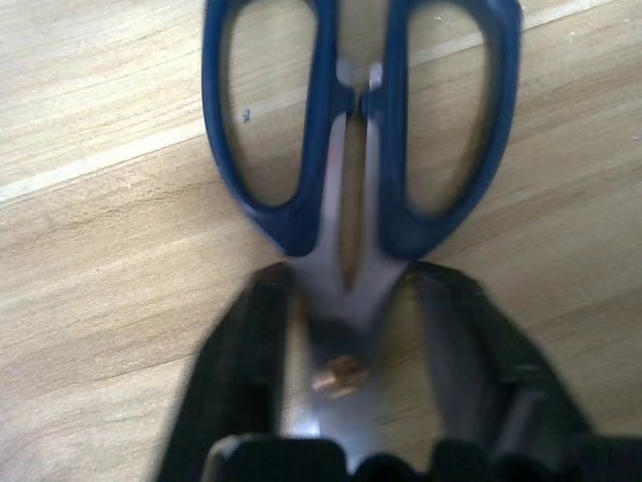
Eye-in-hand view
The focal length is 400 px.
Estimate the distance between the camera and pixel 275,277.
=> 4.1 inches
Please tell me the depth of pixel 283,258 as seen from the camera.
=> 4.3 inches
Distance of pixel 252,322 from the lens?
=> 3.3 inches
Q: distance between pixel 540,266 and pixel 151,146?
=> 4.4 inches
I'd like the distance from the camera to pixel 109,86.
=> 4.4 inches
Tell me the distance from the viewpoint to pixel 151,146.
=> 4.4 inches
